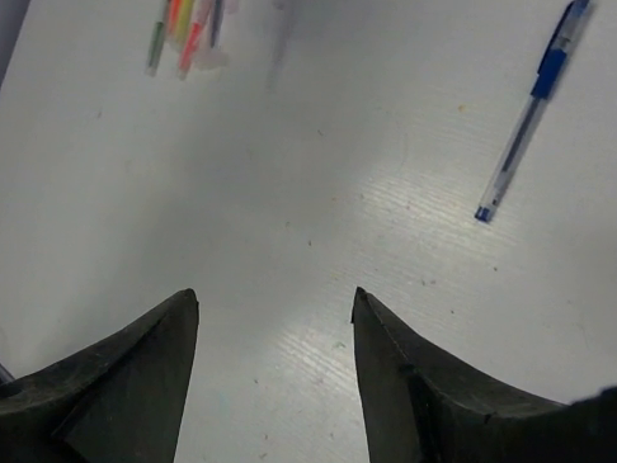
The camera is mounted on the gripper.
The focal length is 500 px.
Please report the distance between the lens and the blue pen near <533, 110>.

I'd estimate 32.0 cm.

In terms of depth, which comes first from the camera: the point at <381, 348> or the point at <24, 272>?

I'd say the point at <381, 348>.

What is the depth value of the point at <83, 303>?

About 50.3 cm.

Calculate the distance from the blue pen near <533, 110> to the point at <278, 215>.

19.6 cm

